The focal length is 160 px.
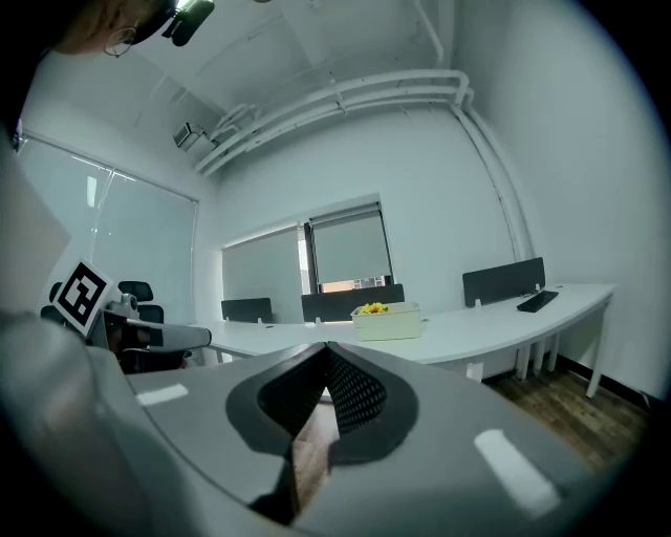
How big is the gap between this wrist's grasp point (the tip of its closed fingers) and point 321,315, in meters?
1.158

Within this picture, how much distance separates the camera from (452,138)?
1056 millimetres

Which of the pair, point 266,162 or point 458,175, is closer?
point 458,175

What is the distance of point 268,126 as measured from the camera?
1411mm

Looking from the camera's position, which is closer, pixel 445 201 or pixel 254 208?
pixel 445 201

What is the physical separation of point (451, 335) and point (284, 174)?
6.464 ft

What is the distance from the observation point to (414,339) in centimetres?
65.8

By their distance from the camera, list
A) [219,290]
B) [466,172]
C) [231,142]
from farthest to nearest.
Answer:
1. [219,290]
2. [231,142]
3. [466,172]

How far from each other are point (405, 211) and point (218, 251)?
7.671 feet

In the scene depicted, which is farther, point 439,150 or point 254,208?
point 254,208

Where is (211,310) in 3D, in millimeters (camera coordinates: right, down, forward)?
(-1594, 589, 1721)

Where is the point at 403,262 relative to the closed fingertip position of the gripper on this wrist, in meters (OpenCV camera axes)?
(0.525, -0.075, 1.025)

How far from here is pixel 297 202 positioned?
1.469 metres

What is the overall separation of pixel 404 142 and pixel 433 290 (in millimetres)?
1355

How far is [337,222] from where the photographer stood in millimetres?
1523

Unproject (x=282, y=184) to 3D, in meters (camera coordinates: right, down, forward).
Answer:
(-0.555, -0.884, 1.561)

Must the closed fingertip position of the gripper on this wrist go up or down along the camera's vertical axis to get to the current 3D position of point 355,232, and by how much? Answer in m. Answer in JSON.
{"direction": "up", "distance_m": 0.366}

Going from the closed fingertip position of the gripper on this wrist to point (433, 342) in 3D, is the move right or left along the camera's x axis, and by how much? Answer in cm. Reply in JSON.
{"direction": "right", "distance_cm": 43.3}

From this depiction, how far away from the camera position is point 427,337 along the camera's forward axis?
0.645m

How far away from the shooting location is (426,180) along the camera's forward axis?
1120mm

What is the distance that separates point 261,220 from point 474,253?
199.1cm

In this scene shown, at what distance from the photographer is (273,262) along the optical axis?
164.5 cm

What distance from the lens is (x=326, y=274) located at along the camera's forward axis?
1510 mm

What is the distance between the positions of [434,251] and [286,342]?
1.189 m

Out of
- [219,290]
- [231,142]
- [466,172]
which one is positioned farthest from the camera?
[219,290]

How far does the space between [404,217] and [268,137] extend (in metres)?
1.714

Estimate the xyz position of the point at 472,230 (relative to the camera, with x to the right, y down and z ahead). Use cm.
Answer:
(107.7, -27.7, 98.9)
